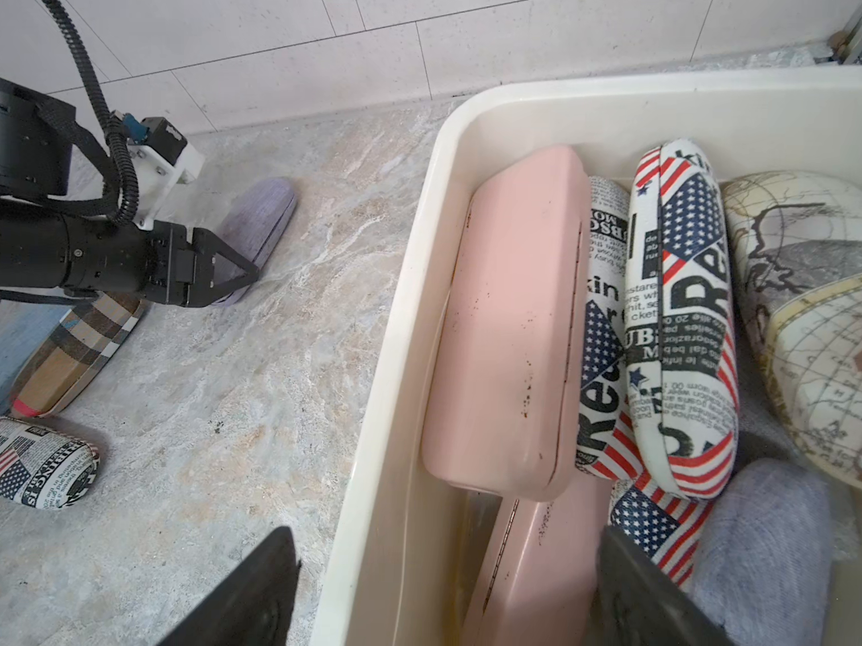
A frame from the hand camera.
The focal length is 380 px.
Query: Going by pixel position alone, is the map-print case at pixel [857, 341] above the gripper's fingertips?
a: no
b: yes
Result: b
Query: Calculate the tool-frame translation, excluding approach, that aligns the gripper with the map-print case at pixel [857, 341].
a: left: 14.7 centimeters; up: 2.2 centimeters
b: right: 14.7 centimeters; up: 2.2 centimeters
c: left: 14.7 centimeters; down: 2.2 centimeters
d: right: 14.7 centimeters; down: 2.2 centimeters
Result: b
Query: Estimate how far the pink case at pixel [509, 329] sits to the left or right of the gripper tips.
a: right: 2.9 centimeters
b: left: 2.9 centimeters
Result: a
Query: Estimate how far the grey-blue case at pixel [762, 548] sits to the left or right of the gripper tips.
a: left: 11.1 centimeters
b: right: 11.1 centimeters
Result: b
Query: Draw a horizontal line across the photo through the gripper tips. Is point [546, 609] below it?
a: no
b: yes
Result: b
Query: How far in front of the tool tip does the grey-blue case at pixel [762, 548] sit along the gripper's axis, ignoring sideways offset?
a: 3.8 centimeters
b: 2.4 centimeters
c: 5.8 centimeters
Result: b
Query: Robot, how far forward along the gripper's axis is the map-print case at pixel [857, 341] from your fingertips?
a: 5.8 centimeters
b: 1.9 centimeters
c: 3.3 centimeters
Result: a
